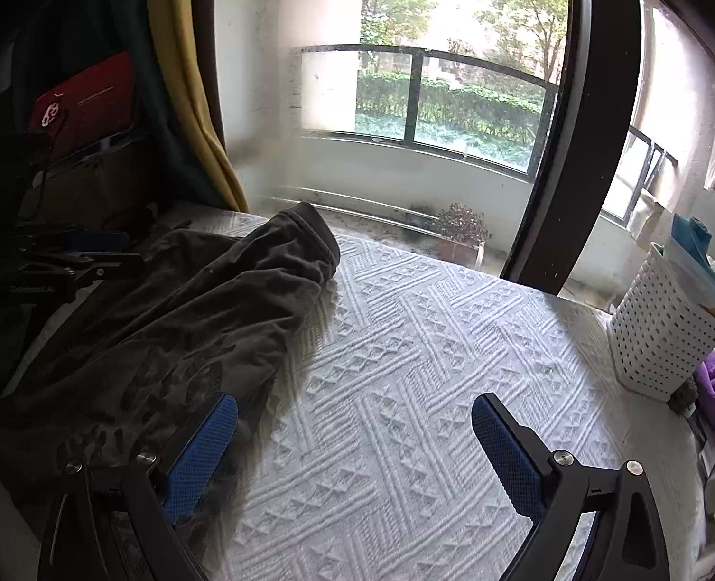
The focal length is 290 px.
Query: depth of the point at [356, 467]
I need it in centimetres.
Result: ~14.4 centimetres
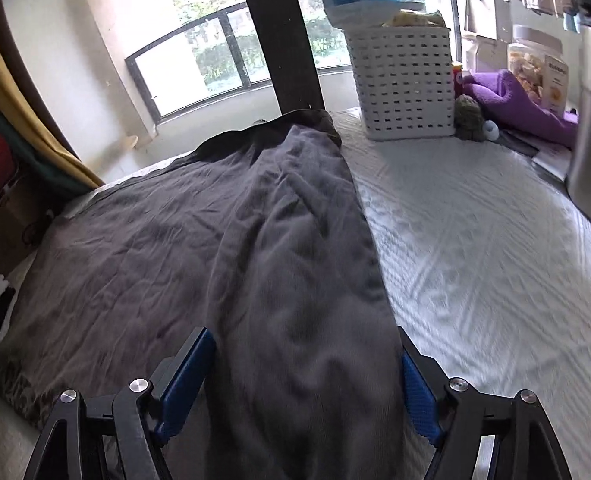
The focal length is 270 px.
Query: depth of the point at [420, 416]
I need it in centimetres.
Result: ~6.7 centimetres
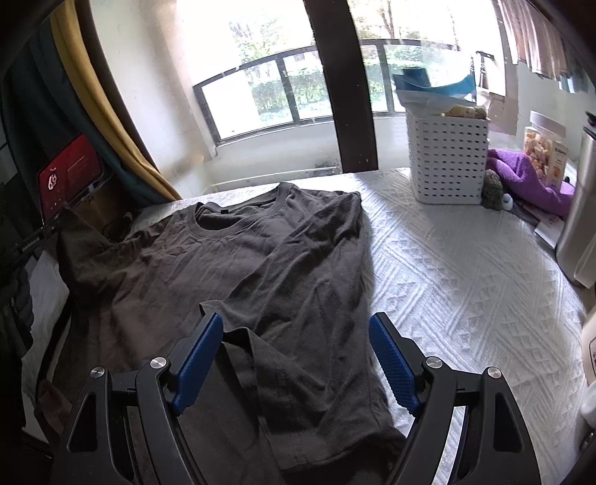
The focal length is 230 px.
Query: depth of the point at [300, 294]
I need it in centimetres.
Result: ~19.6 centimetres
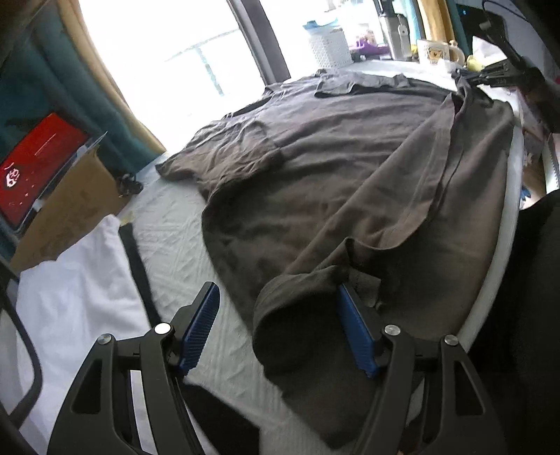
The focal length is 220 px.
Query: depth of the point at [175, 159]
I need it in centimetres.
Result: ~32.0 centimetres
